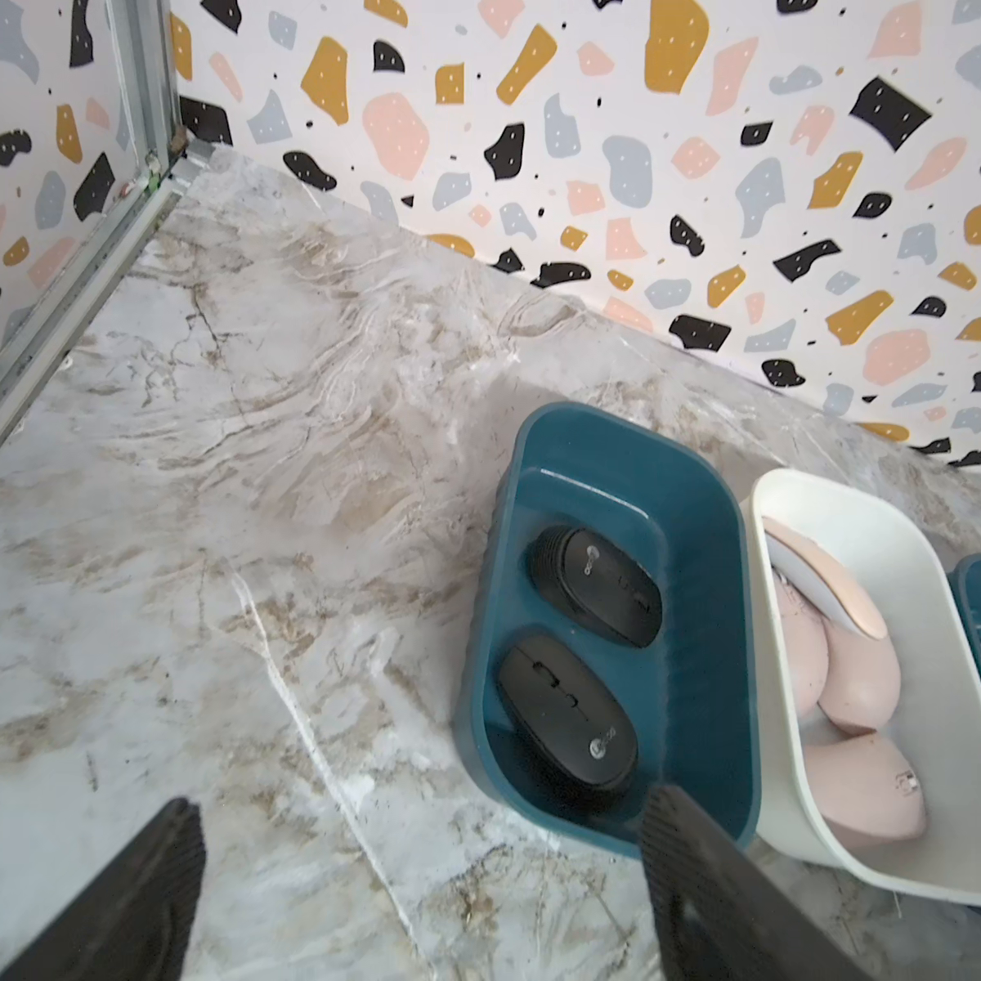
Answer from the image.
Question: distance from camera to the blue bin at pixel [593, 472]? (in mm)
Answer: 403 millimetres.

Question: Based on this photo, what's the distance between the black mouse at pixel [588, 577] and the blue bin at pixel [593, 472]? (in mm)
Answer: 84 millimetres.

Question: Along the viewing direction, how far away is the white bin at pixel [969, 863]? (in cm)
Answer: 32.3 centimetres.

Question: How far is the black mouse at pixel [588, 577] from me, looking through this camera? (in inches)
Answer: 14.0 inches.

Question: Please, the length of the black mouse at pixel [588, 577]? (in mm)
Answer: 100 millimetres.

